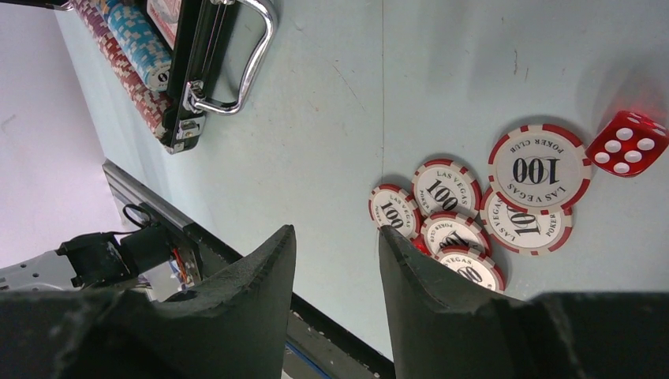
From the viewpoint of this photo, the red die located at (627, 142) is 11 cm away.
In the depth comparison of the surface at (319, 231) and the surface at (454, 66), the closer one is the surface at (454, 66).
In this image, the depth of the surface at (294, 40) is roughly 22 cm.
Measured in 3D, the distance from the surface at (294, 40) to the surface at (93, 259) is 43 cm.
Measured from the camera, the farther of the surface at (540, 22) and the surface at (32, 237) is the surface at (32, 237).
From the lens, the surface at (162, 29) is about 28 cm away.
